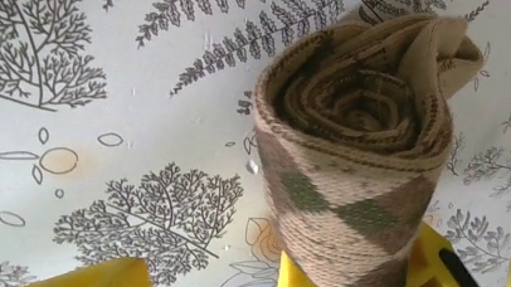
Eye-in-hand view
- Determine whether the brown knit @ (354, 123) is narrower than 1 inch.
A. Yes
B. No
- B.
